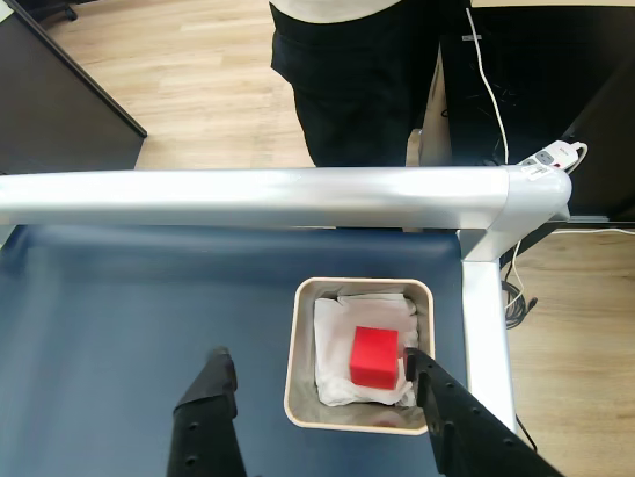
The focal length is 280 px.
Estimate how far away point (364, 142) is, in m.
0.50
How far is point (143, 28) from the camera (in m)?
1.59
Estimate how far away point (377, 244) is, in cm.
24.9
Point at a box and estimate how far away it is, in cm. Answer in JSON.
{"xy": [298, 360], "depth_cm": 15.9}
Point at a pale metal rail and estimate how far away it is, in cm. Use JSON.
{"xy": [247, 197], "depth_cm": 16.4}
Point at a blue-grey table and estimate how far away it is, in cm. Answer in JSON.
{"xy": [108, 338], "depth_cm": 24.4}
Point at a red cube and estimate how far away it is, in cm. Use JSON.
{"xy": [376, 355], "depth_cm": 16.2}
